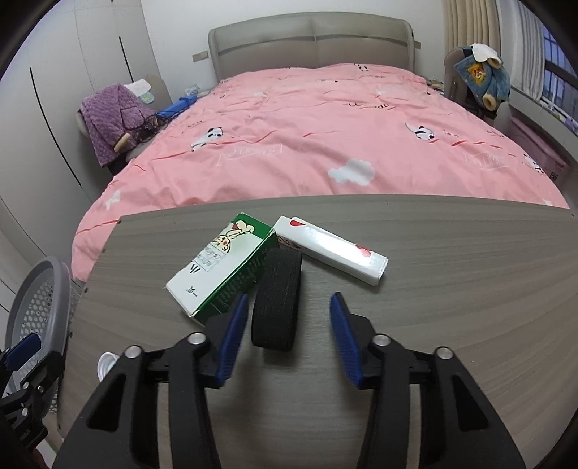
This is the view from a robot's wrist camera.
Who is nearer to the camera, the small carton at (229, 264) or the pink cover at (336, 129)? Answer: the small carton
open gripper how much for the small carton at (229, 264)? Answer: 4.2 centimeters
